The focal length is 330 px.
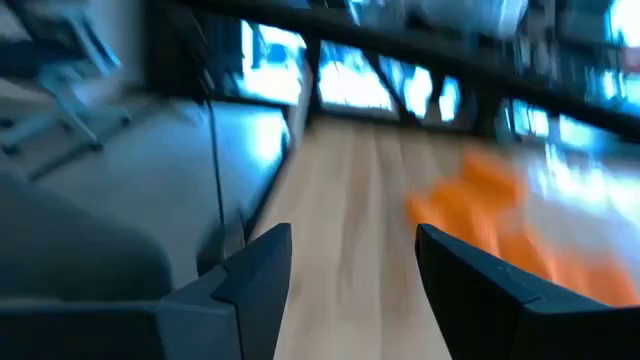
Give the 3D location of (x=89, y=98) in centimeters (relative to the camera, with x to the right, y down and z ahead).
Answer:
(-174.1, -60.9, 235.4)

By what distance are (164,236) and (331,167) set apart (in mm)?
1124

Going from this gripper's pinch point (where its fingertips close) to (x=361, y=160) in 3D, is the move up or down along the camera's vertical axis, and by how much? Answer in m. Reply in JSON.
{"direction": "up", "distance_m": 0.054}

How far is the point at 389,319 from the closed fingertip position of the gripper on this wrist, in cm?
21.7

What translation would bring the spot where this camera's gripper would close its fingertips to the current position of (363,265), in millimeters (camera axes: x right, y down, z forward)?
(29, 71, 235)

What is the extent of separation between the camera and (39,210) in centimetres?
45.7

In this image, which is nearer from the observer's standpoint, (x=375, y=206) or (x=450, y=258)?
(x=450, y=258)

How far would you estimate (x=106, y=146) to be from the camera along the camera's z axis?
1936mm

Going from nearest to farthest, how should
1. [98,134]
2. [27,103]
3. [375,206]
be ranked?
1. [375,206]
2. [98,134]
3. [27,103]

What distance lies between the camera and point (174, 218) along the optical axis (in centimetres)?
146.3

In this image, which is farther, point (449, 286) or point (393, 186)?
point (393, 186)

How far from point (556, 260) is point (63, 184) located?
6.535ft

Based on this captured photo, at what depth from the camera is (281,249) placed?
8.8cm

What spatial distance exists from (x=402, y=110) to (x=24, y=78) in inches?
78.83

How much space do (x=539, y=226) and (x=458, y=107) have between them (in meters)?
0.296

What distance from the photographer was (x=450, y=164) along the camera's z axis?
0.570 meters

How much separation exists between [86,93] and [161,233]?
162.5 centimetres

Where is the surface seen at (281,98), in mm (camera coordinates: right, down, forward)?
(-93, -172, 674)

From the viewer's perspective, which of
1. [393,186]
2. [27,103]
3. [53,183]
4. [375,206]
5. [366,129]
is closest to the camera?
[375,206]

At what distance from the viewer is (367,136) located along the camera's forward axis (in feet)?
2.072

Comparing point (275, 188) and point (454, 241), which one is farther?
point (275, 188)

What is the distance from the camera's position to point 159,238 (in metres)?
1.354

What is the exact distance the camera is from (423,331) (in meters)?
0.285

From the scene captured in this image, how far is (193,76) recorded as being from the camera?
0.650 m

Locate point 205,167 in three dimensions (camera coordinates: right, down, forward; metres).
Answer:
(-0.692, -0.079, 1.854)

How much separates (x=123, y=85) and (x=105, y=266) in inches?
107.42

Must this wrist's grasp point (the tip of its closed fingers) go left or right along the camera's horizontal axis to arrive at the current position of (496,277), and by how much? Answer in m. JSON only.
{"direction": "right", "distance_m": 0.025}
